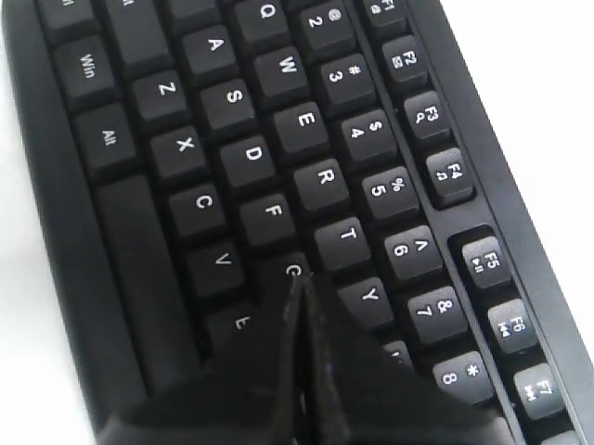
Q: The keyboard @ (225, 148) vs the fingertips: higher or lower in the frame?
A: higher
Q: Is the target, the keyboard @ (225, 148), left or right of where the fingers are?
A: left
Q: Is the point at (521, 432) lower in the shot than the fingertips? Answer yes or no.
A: yes
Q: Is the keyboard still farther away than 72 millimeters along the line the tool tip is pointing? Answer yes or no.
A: no
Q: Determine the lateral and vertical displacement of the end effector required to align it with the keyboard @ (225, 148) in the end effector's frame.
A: 23 millimeters left; 40 millimeters up
